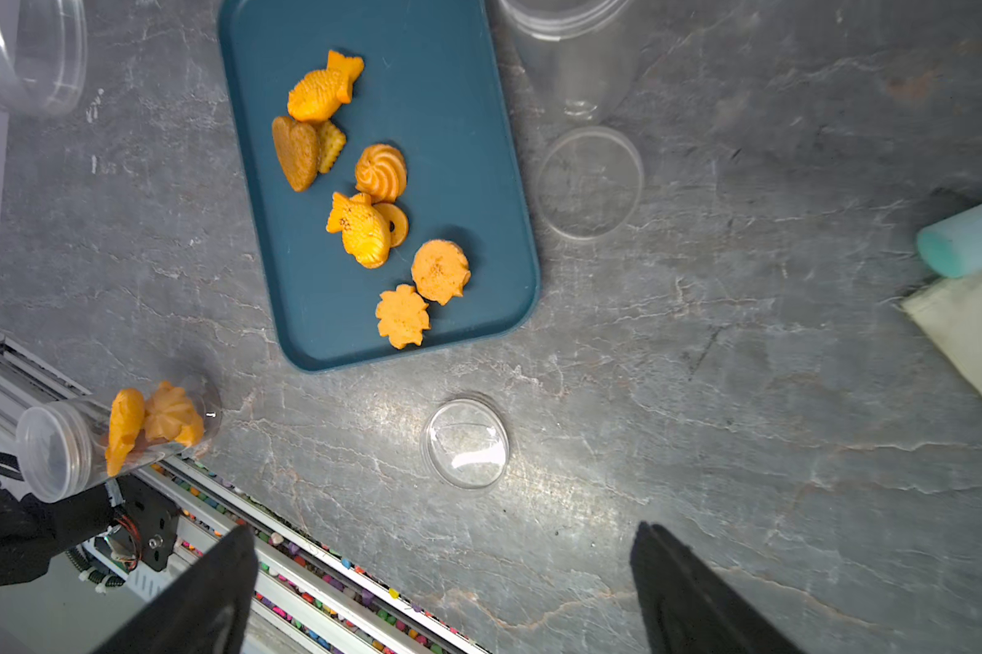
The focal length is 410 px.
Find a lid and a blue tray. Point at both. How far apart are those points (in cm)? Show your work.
Lid: pixel (463, 439), depth ≈ 30.4 cm
Blue tray: pixel (397, 11), depth ≈ 30.1 cm
Offset across the image ≈ 29.5 cm
Depth offset = 30.4 − 30.1 = 0.3 cm
Distance = √(offset across the image² + depth offset²) = √(29.5² + 0.3²) = 29.5 cm
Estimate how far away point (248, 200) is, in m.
0.34
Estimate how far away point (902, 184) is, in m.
0.21
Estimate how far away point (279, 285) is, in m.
0.35
